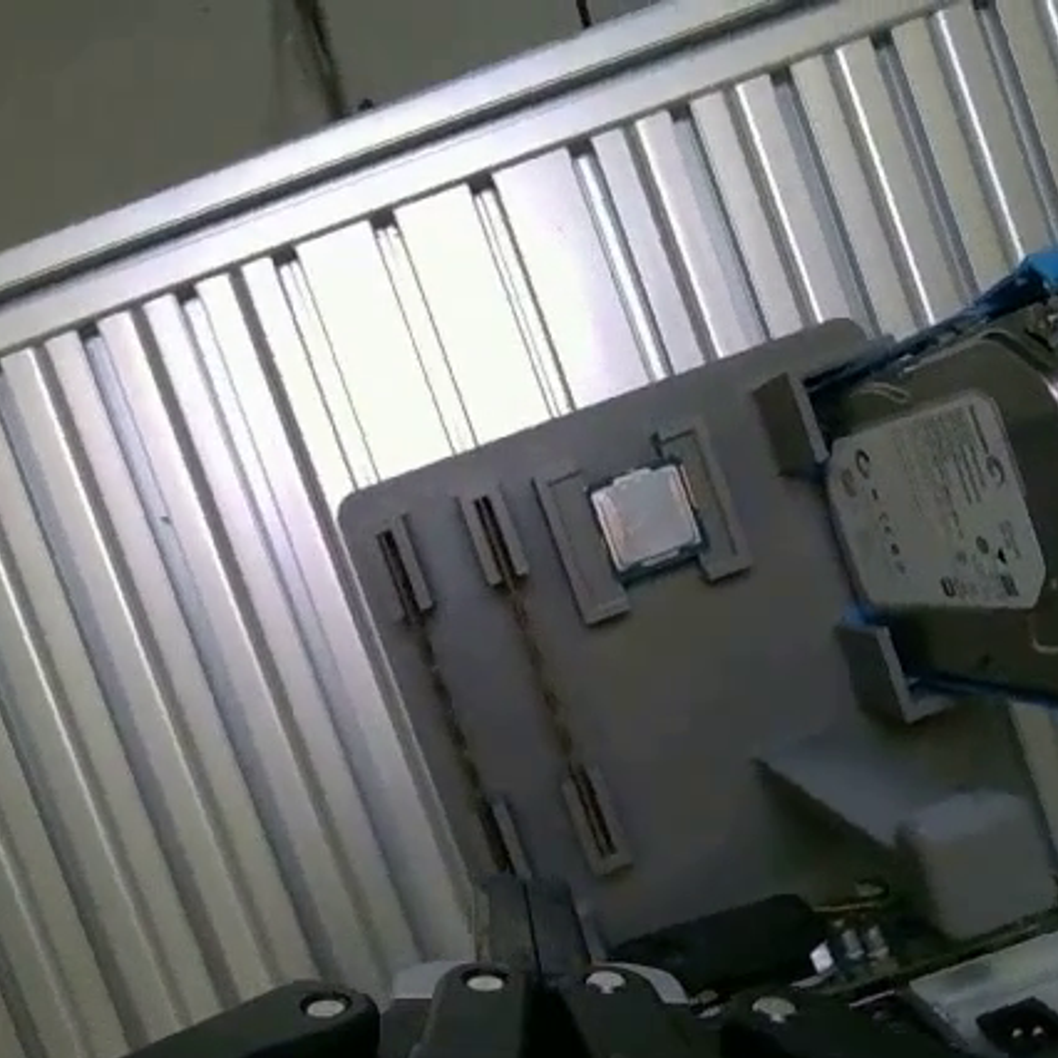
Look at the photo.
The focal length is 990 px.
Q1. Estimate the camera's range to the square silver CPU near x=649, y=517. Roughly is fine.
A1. 0.35 metres.

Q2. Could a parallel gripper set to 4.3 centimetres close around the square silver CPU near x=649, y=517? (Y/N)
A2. Y.

